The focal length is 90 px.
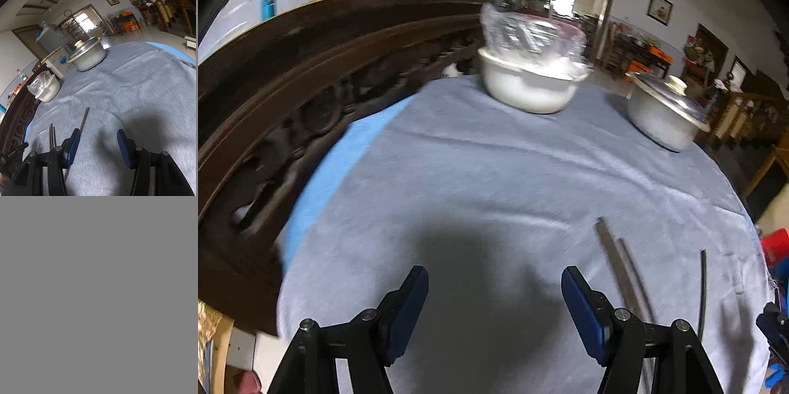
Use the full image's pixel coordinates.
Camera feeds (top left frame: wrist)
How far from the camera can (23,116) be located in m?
0.481

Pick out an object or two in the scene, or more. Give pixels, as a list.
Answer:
- bright window (86, 22)

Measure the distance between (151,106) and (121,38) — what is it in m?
3.461

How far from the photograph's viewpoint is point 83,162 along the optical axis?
0.156 meters

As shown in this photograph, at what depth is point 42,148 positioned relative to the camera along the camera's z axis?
0.843ft

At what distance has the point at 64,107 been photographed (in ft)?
1.112

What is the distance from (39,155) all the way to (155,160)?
0.357 feet

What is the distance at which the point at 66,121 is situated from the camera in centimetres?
27.4

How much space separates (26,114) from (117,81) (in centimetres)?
63.3

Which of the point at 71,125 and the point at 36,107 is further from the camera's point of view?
the point at 36,107

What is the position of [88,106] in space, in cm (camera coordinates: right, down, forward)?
(-2.7, 2.4, 25.6)

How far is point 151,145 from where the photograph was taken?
114 millimetres

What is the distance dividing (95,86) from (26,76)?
1002mm

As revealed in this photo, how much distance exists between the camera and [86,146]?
0.178 m

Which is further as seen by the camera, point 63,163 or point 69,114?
point 69,114

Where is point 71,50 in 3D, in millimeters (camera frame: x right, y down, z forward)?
(-807, -1529, 2566)

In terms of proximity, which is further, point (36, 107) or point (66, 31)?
point (66, 31)

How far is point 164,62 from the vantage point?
0.202m
